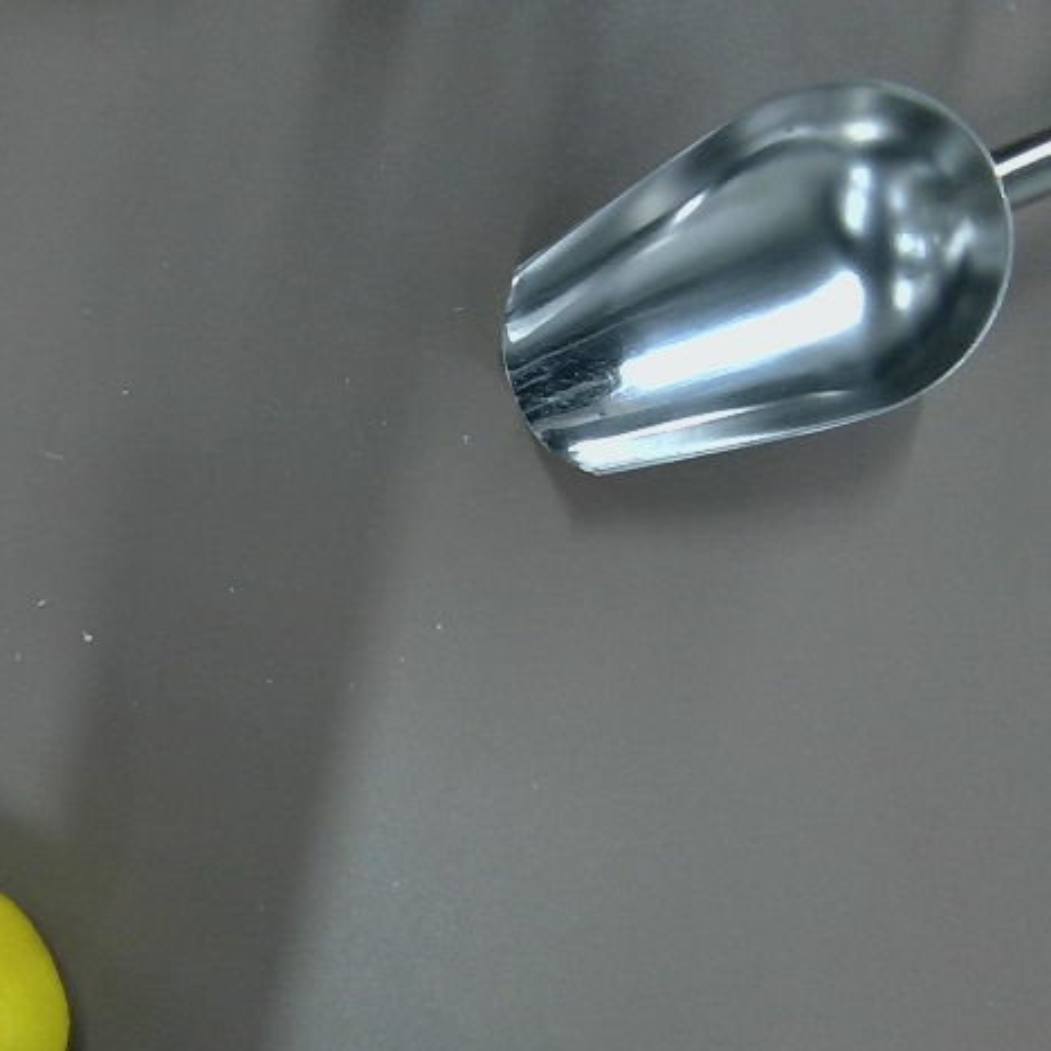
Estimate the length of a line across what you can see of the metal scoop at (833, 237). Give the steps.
Physical span ≈ 9.7 cm
Edge pixels: (795, 94), (882, 415)
Span in the image = √((882 − 795)² + (415 − 94)²) = 333 px
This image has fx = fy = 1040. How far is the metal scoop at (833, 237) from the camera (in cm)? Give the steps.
Depth = focal length × physical span / span in the image = 1040 × 9.7 / 333 = 30.3 cm
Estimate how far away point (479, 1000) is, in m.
0.343
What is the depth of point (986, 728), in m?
0.333
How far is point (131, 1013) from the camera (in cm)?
34.9
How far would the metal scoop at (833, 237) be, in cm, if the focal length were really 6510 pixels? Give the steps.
Depth = focal length × physical span / span in the image = 6510 × 9.7 / 333 = 189.6 cm
